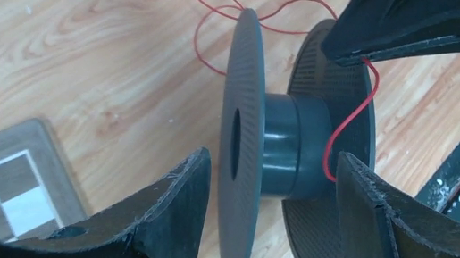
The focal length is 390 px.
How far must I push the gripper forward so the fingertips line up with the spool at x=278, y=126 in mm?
63
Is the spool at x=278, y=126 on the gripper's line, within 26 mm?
no
